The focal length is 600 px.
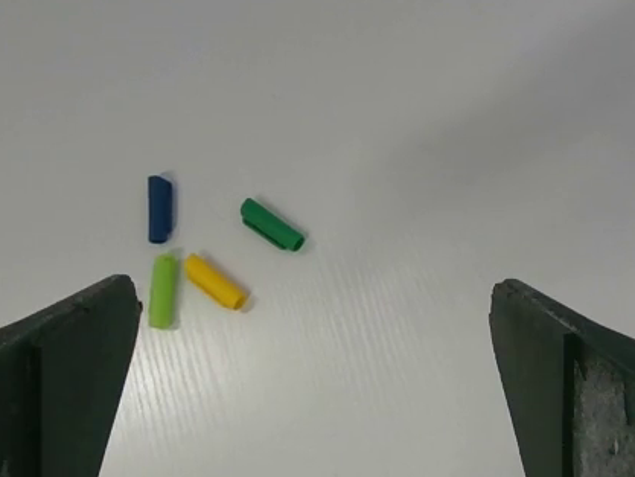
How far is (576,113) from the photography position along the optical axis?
1.047 feet

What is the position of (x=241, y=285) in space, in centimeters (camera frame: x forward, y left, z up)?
(34.1, 4.3, -2.6)

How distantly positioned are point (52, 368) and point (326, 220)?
0.783ft

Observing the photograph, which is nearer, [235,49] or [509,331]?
[509,331]

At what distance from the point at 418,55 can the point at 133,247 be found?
20.8 centimetres

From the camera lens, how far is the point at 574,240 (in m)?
0.30

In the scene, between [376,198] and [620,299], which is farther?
[376,198]

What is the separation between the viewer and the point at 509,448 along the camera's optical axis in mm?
281

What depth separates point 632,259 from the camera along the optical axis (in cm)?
29.0

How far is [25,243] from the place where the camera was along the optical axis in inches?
15.39

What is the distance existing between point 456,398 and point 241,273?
0.14m

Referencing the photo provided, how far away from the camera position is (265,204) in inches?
13.88

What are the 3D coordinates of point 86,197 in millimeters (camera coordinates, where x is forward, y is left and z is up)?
(389, 149, 27)

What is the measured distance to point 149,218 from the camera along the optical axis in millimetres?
364

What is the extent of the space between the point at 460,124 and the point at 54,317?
268mm

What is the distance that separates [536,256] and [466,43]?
0.446 feet

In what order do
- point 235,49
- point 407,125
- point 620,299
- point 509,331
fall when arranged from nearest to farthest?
point 509,331
point 620,299
point 407,125
point 235,49

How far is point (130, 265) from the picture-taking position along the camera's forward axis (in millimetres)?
364

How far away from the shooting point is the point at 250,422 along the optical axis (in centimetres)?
31.6

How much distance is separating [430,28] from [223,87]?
0.14 meters

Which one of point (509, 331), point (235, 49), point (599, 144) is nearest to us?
point (509, 331)

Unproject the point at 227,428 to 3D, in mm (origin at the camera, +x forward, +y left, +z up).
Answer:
(319, 47, -100)

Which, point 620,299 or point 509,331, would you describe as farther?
point 620,299
